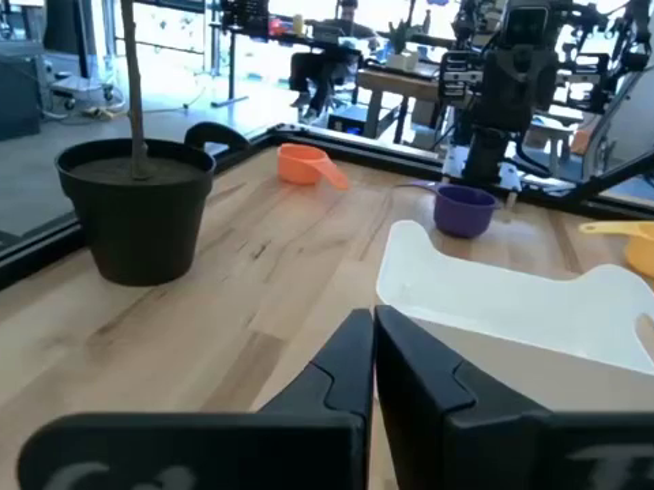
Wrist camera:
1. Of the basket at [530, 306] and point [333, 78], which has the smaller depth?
basket at [530, 306]
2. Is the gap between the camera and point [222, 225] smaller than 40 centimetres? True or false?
false
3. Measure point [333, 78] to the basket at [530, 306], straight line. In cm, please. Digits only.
292
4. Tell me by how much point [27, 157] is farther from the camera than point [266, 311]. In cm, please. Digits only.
248
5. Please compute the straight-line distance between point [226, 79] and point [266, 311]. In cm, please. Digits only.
418
